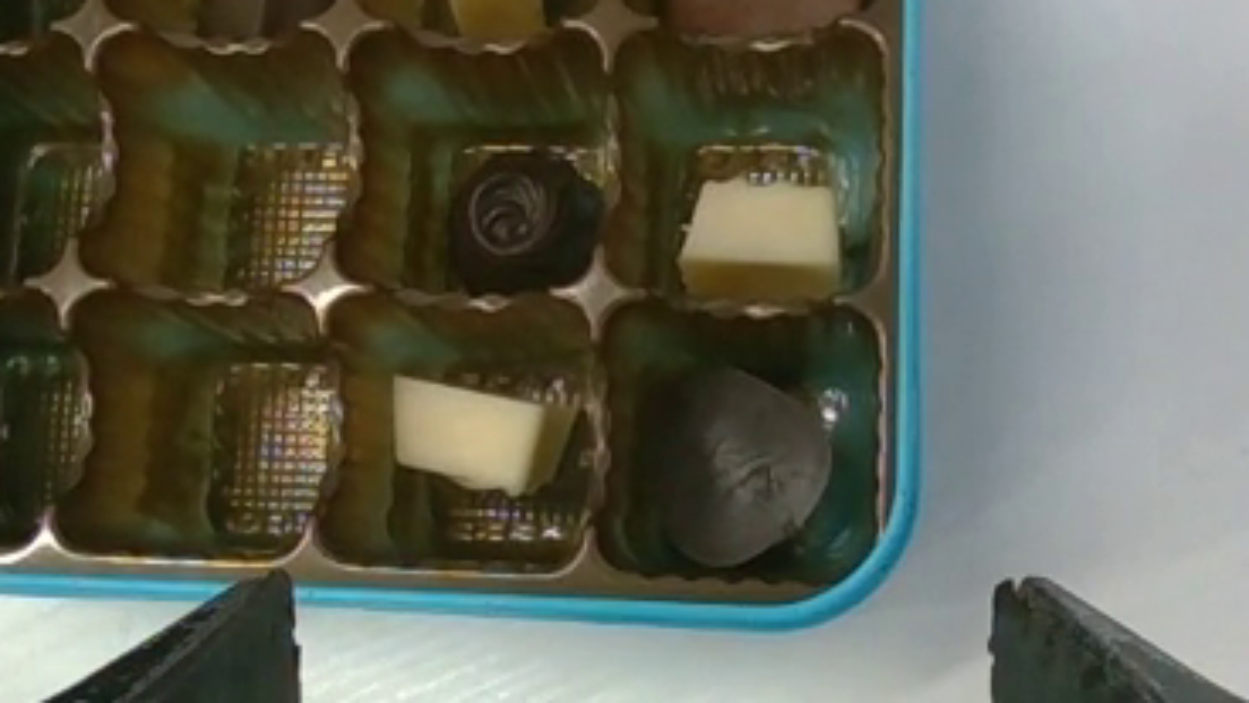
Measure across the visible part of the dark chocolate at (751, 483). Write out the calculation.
True size ≈ 3.1 cm
Opposite edges: (642, 432), (811, 511)
Apparent size = √((811 − 642)² + (511 − 432)²) = 187 px
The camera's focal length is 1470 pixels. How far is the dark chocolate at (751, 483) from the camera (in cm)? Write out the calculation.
Distance from the camera = focal length × true size / apparent size = 1470 × 3.1 / 187 = 24.4 cm
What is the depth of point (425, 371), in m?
0.25
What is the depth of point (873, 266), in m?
0.21
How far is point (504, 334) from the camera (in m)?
0.24
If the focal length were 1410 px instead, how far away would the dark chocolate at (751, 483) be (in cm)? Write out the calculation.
Distance from the camera = focal length × true size / apparent size = 1410 × 3.1 / 187 = 23.4 cm
